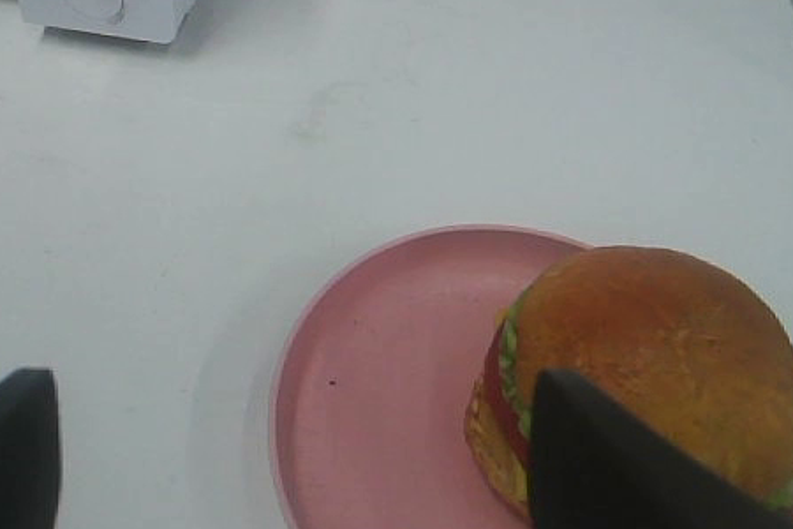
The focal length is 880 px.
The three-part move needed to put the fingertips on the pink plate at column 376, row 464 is 37 mm right, 161 mm down and 202 mm forward.
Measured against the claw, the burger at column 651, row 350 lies right.
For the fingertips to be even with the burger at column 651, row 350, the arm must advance 162 mm.
